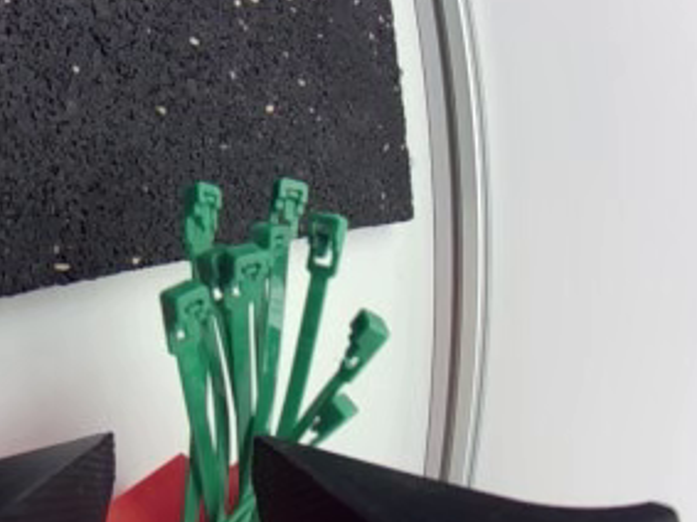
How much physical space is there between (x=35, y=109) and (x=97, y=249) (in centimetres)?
4.8

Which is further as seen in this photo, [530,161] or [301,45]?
[530,161]

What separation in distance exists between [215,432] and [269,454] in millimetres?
28

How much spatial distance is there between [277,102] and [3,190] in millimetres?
133

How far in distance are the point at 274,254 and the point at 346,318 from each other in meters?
0.20

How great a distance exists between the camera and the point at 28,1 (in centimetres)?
13.2

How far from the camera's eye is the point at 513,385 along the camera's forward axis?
0.47 metres

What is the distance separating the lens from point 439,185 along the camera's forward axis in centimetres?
44.0

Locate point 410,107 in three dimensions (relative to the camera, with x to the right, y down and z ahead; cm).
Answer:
(4.9, -11.1, 39.9)

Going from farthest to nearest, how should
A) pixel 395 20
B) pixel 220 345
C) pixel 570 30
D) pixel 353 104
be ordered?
pixel 570 30
pixel 395 20
pixel 353 104
pixel 220 345

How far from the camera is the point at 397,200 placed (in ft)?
1.12

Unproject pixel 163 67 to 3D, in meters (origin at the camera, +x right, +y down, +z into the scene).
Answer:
(-0.061, -0.069, 0.180)

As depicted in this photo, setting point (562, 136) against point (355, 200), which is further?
point (562, 136)

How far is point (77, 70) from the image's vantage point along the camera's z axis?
14.9cm

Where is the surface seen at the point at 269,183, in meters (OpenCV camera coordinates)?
(-0.033, -0.033, 0.234)

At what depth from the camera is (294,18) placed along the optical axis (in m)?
0.25

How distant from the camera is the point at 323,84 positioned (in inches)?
10.63

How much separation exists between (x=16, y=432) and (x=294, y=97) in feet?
0.60

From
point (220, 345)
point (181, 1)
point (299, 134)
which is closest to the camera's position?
point (220, 345)

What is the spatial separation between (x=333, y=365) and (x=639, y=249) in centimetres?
27.1

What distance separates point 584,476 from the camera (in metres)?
0.45

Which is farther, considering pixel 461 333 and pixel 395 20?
pixel 461 333

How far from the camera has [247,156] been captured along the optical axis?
8.70 inches
